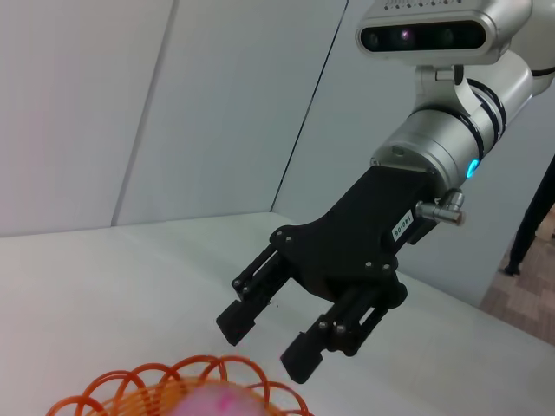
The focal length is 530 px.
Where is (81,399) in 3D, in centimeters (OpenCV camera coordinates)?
(-9.1, 9.0, 25.5)

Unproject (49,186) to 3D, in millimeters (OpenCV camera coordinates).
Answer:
(-207, -22, 497)

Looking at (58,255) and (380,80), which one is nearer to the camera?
(58,255)

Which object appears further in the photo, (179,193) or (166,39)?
(179,193)

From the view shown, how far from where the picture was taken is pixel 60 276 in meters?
0.447

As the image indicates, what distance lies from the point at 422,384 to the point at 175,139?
0.371m

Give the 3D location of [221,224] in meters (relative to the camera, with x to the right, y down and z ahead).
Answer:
(-0.071, 0.020, 0.741)

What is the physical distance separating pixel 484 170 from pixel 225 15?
1.398 feet

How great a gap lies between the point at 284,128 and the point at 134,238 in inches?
13.22

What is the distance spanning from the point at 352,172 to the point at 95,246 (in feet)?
1.486

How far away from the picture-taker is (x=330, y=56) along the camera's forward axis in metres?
0.843

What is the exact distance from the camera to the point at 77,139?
1.641 feet

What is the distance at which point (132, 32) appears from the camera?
1.641 ft

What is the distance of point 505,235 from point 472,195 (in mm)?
72

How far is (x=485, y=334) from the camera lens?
2.253ft

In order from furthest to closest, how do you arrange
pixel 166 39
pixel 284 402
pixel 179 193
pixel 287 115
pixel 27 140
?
pixel 287 115 > pixel 179 193 > pixel 166 39 > pixel 27 140 > pixel 284 402

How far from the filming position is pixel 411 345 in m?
0.567

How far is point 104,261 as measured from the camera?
503mm

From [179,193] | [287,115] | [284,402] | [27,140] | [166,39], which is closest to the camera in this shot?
[284,402]

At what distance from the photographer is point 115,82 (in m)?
0.509

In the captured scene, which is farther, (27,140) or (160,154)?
(160,154)

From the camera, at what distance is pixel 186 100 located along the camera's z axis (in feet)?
1.979

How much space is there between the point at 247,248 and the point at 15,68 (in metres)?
0.353
